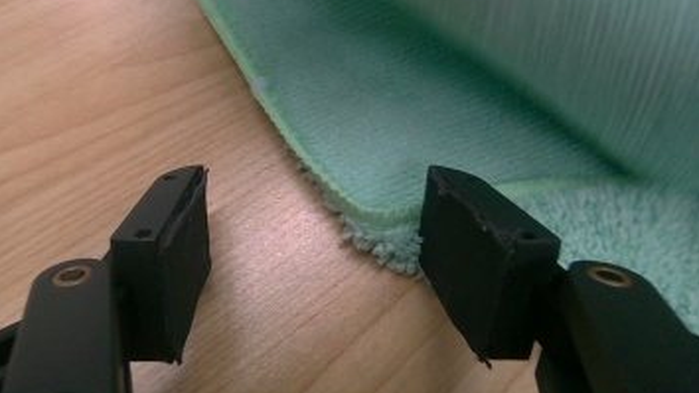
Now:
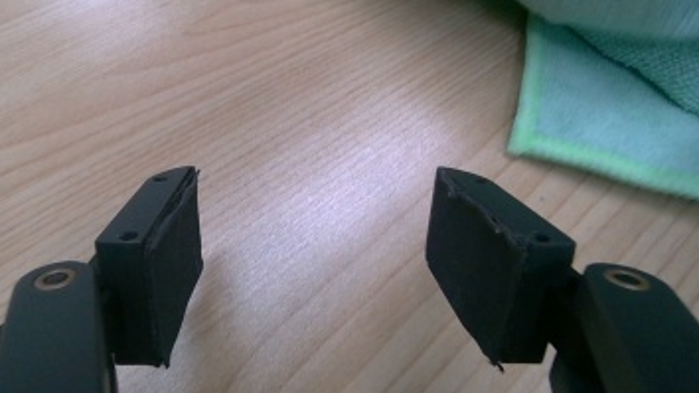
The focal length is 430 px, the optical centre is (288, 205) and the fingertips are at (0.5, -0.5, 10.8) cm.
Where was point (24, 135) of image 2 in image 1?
[23, 138]
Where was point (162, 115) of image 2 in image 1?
[180, 115]
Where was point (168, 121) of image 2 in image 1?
[188, 122]
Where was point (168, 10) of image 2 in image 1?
out of view
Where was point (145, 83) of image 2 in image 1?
[160, 77]
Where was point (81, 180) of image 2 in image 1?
[88, 192]
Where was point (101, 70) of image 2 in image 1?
[110, 61]
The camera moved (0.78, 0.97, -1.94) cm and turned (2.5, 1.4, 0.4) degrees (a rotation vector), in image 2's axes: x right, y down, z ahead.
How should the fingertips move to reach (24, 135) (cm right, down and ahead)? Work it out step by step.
In image 1: (23, 138)
Lens distortion: small
Corrected for the turn = (23, 138) rotated by (-2.5, -1.4, -0.4) degrees = (9, 158)
Parallax in y = 158 - 135 = 23 px
Pixels from centre = 158 - 205 = -47 px
Depth = (focal length · move down - pixels from centre · move ahead) / parallax = (430 · 0.97 - (-47) · (-1.94)) / 23 = (417.1 - 91.18) / 23 = 325.92 / 23 = 14.2 cm
Right of the camera = (x - centre x) · depth / focal length = (24 - 288) · 14.2 / 430 = -8.7 cm
Down from the camera = (y - centre y) · depth / focal length = (135 - 205) · 14.2 / 430 = -2.3 cm
Offset = (right, down, depth) - fingertips = (-8.7, -2.3, 14.2) - (0.5, -0.5, 10.8) = (-9.2, -1.8, 3.4) cm
Is that point where the fingertips would close? no
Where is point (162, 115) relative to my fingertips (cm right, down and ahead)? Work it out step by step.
In image 1: (180, 115)
Lens distortion: small
Corrected for the turn = (180, 115) rotated by (-2.5, -1.4, -0.4) degrees = (169, 135)
Parallax in y = 135 - 115 = 20 px
Pixels from centre = 135 - 205 = -70 px
Depth = (focal length · move down - pixels from centre · move ahead) / parallax = (430 · 0.97 - (-70) · (-1.94)) / 20 = (417.1 - 135.8) / 20 = 281.3 / 20 = 14.1 cm
Right of the camera = (x - centre x) · depth / focal length = (162 - 288) · 14.1 / 430 = -4.1 cm
Down from the camera = (y - centre y) · depth / focal length = (115 - 205) · 14.1 / 430 = -3.0 cm
Offset = (right, down, depth) - fingertips = (-4.1, -3.0, 14.1) - (0.5, -0.5, 10.8) = (-4.6, -2.5, 3.3) cm
Is that point where the fingertips would close? no
